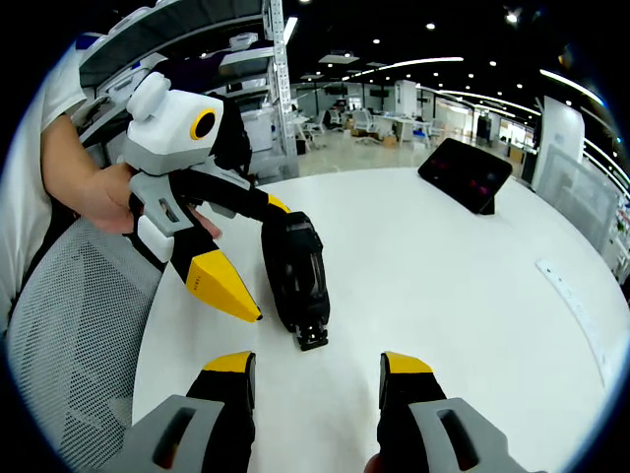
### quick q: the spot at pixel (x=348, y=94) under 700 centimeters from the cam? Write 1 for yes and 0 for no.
1

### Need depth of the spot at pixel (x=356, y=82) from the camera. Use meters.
4.221 meters.

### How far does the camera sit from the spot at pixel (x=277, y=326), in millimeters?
186 millimeters.

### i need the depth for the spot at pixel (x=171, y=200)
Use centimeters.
11.3 centimeters.

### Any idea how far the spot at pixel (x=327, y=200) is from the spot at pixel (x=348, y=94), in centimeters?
584.7 centimeters.

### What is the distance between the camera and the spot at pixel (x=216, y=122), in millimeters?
131 millimeters.

